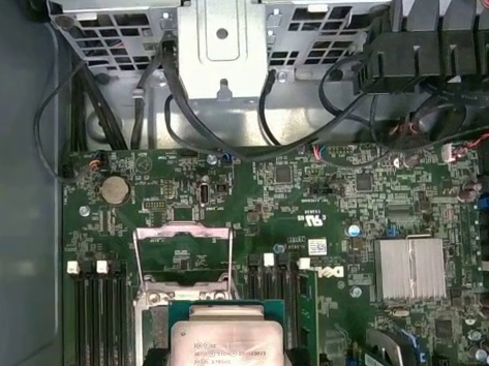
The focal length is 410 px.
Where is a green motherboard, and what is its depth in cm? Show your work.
Pixel: (294, 225)
Edge pixels: (66, 269), (485, 289)
Apparent size = √((485 - 66)² + (289 - 269)²) = 419 px
True size ≈ 29.5 cm
Distance from the camera = focal length × true size / apparent size = 410 × 29.5 / 419 = 28.9 cm
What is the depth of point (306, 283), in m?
0.270
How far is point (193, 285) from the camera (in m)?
0.283
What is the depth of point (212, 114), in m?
0.317
